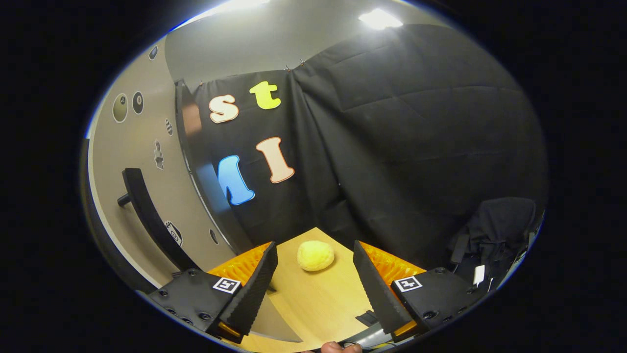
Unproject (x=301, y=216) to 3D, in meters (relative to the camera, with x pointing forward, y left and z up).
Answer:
(0.980, 0.081, -0.268)

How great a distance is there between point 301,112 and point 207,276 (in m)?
1.118

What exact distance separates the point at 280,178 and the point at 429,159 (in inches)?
32.03

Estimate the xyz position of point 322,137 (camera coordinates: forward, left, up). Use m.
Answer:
(0.947, -0.048, 0.309)

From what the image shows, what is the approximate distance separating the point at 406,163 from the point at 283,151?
713 millimetres

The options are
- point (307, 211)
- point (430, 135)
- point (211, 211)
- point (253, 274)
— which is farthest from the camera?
point (307, 211)

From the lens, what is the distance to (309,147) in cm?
99.3

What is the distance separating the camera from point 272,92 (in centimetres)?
96.0

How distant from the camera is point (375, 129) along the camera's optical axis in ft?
2.200

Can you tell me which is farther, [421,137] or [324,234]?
[324,234]

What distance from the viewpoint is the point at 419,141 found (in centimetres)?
54.4

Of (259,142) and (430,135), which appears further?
(259,142)

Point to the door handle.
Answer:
(147, 215)

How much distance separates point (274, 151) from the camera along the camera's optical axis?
3.063ft

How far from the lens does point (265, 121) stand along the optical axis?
92.3 cm

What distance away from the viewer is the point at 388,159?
68.6 cm

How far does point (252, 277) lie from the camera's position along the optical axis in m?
0.079

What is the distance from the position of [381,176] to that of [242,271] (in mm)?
777
